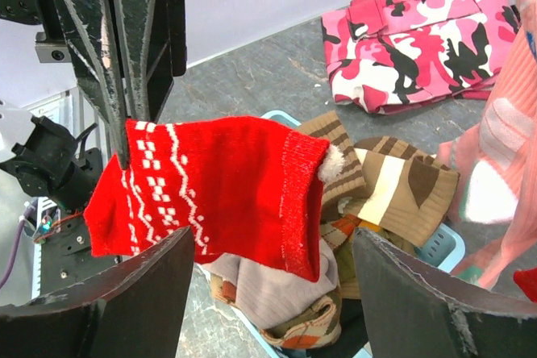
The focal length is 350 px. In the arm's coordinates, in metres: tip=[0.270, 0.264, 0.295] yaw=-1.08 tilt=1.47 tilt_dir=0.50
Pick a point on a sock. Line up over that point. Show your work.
Sock: pixel (219, 193)
Spot straight below the gripper: (278, 250)
Offset right in the image ≈ -0.022 m
Offset up in the image ≈ 0.018 m
Image right, in the arm's axes = (cos(yaw), sin(yaw)) = (cos(-1.08), sin(-1.08)) = (0.471, -0.882)
Image up, in the arm's axes = (-sin(yaw), cos(yaw)) = (0.882, 0.471)
Move = offset right * image right + offset up * image up = -0.022 * (0.471, -0.882) + 0.018 * (0.882, 0.471) = (0.006, 0.028) m
Target = tip + move = (0.270, 0.264) + (0.006, 0.028) = (0.276, 0.292) m
Distance to move = sqrt(0.006^2 + 0.028^2) = 0.029 m
Lined up before the move (within 0.02 m)? 0.029 >= 0.02, so no
